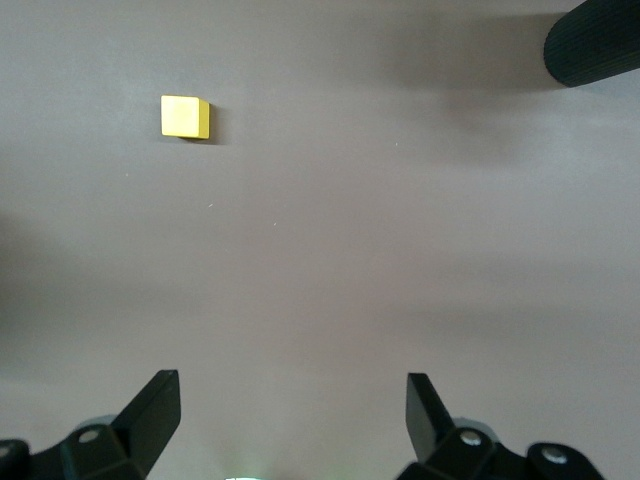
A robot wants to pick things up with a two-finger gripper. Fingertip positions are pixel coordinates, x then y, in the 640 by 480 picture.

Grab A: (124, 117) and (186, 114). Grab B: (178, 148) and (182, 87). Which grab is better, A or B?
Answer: B

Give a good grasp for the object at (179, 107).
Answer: [[157, 121], [220, 113]]

